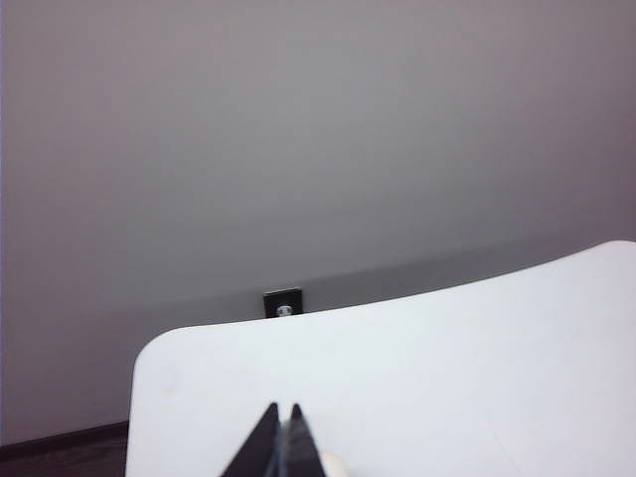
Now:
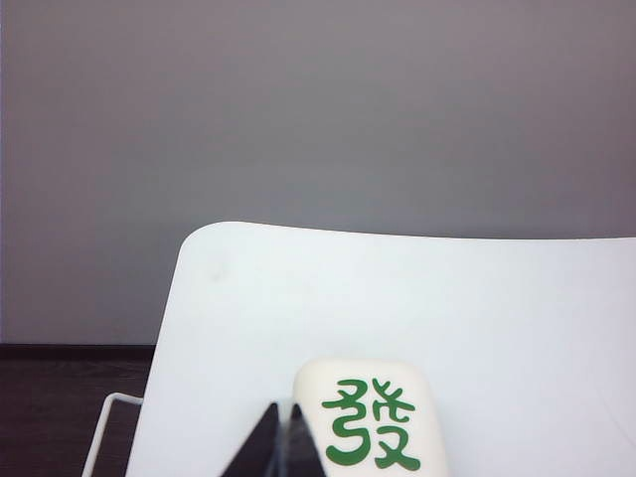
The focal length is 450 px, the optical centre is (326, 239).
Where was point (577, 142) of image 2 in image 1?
[479, 173]
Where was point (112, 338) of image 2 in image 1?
[92, 422]
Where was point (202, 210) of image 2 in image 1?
[156, 292]
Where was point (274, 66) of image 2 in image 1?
[198, 161]
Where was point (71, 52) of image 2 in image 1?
[6, 183]
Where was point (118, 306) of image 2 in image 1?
[92, 392]
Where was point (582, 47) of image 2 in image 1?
[463, 99]
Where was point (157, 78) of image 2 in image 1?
[91, 189]
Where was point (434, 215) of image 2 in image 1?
[371, 254]
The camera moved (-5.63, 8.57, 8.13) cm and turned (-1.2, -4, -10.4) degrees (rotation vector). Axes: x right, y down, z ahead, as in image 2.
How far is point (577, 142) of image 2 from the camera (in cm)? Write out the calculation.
In image 1: (479, 173)
Lens distortion: small
Without the rotation = (479, 173) rotated by (1.2, 4, 10.4) degrees = (526, 194)
Shift in y = 194 - 142 = 52 px
Pixels from centre = 194 - 239 = -45 px
Depth = (focal length * move down - pixels from centre * move ahead) / shift = (450 * 8.57 - (-45) * 8.13) / 52 = (3856.5 - (-365.85)) / 52 = 4222.35 / 52 = 81.2 cm
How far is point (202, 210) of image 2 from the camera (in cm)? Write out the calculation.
In image 1: (156, 292)
Lens distortion: small
Without the rotation = (156, 292) rotated by (1.2, 4, 10.4) degrees = (185, 253)
Shift in y = 253 - 210 = 43 px
Pixels from centre = 253 - 239 = 14 px
Depth = (focal length * move down - pixels from centre * move ahead) / shift = (450 * 8.57 - 14 * 8.13) / 43 = (3856.5 - 113.82) / 43 = 3742.68 / 43 = 87.0 cm
